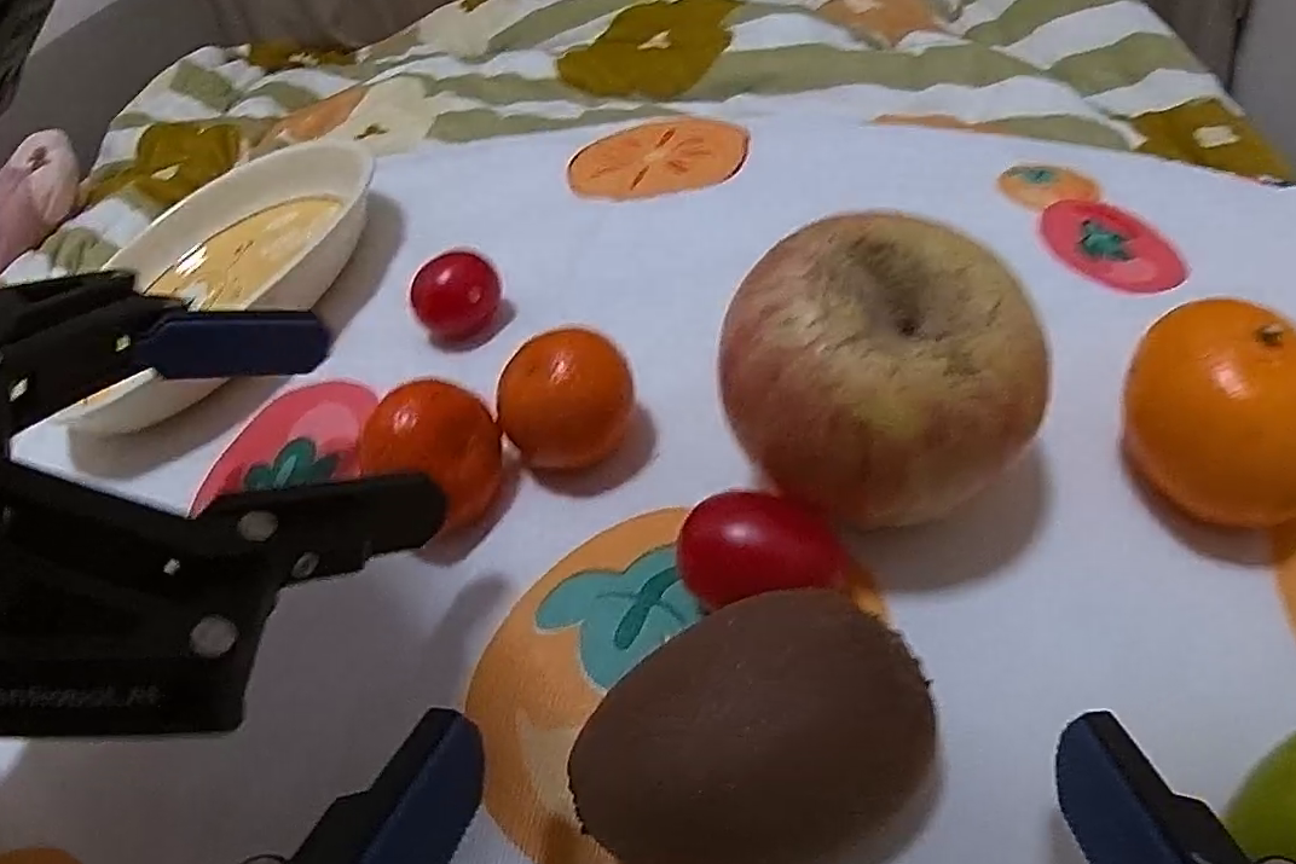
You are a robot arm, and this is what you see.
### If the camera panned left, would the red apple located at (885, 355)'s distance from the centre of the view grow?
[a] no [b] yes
b

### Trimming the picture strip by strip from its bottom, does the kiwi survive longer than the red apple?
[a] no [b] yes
a

